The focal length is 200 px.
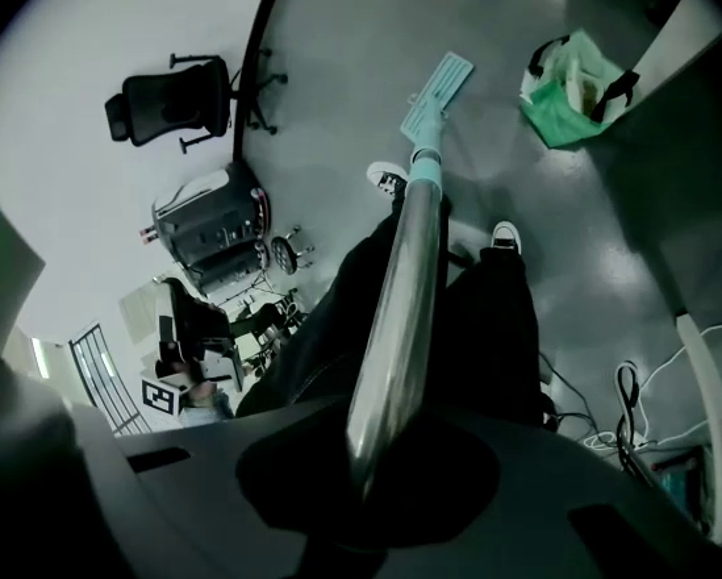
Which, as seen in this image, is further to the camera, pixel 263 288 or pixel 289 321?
pixel 263 288

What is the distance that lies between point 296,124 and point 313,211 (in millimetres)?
600

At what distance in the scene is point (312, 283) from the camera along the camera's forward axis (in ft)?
6.41

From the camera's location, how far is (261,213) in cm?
181.5

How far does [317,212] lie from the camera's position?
4.376ft

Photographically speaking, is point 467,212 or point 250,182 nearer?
point 467,212

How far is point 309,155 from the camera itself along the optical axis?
1.11 m

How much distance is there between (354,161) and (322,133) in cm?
29.5

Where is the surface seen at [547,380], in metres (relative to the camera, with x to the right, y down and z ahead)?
(0.870, 0.433, 0.655)

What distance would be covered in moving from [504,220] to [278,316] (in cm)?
243.0

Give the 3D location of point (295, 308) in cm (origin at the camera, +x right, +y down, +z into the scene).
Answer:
(-87.3, 25.1, 257.8)

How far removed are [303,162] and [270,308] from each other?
173.3 cm

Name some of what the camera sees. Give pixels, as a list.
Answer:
- flat mop (399,299)

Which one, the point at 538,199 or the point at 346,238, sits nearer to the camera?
the point at 538,199

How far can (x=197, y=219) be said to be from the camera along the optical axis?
1466mm

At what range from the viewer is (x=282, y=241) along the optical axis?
1.53 metres

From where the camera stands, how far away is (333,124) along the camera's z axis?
2.892 feet

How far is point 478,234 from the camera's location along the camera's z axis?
2.180 feet
